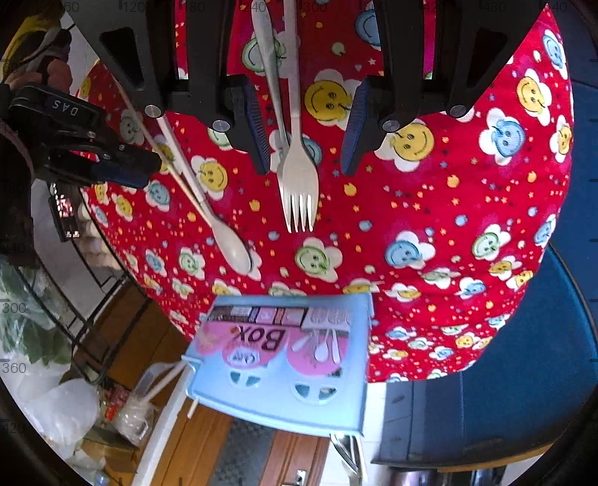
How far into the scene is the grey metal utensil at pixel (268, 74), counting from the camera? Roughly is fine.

12 centimeters

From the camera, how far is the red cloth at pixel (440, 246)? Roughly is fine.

16 centimeters

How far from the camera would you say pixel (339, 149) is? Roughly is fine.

14 centimeters

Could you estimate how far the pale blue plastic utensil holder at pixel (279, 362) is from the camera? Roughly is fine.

17 centimeters

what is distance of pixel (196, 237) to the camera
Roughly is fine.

22 centimeters

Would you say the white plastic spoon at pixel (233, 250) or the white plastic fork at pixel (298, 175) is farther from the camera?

the white plastic spoon

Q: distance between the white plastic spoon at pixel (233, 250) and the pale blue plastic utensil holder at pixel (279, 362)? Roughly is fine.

11 centimeters

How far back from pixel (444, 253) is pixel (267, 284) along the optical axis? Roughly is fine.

6 centimeters

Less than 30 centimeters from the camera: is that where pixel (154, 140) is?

yes

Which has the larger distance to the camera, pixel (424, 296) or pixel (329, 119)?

pixel (424, 296)

